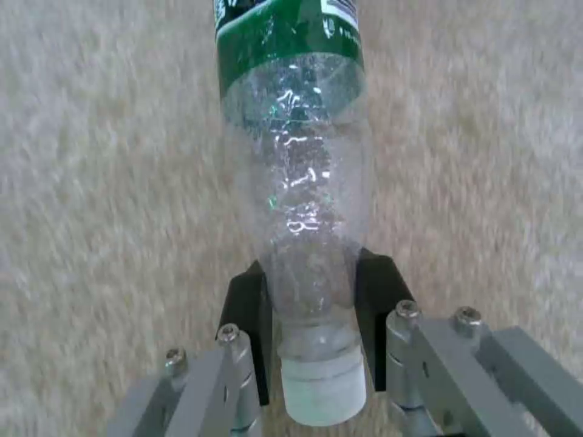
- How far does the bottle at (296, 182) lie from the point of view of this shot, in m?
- around 0.105 meters
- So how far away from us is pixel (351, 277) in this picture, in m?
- around 0.111 meters
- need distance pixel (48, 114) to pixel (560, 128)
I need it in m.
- around 0.299 meters
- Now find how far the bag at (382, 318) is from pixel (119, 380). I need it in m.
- not in frame
